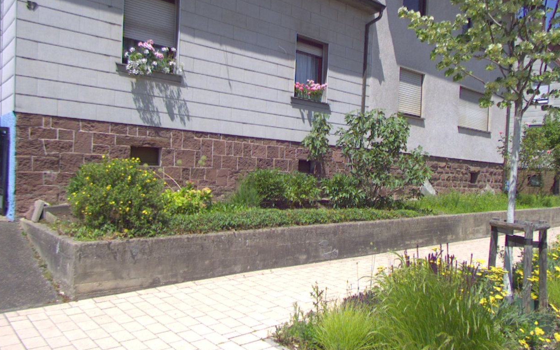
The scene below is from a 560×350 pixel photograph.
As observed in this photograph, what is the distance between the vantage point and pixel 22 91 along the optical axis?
6.63 meters

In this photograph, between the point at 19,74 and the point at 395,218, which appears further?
the point at 395,218

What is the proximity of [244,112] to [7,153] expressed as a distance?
14.4 ft

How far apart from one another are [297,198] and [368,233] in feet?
5.65

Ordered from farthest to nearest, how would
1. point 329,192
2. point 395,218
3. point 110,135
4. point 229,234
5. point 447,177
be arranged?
point 447,177
point 329,192
point 395,218
point 110,135
point 229,234

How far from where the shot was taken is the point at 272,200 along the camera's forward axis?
8716 mm

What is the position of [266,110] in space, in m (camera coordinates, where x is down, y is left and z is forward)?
(-1.33, 0.29, 9.72)

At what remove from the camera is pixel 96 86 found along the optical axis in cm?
735

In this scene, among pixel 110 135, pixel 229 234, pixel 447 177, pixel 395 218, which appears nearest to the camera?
pixel 229 234

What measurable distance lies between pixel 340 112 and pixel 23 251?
774 cm

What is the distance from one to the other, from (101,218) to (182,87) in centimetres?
383

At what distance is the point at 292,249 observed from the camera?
6615 millimetres

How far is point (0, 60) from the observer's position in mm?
7507

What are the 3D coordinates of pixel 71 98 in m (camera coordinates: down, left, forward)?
(-1.17, 3.32, 7.10)

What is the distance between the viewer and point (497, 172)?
55.5ft

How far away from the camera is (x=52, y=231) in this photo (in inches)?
211

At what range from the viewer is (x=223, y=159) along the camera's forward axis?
903 cm

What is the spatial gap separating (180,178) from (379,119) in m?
4.46

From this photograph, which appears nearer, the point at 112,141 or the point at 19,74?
the point at 19,74

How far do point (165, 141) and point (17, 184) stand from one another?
8.28 ft

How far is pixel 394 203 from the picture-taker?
9891mm

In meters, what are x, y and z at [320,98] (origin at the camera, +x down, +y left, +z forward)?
(-1.73, -0.96, 10.76)

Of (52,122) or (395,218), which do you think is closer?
(52,122)
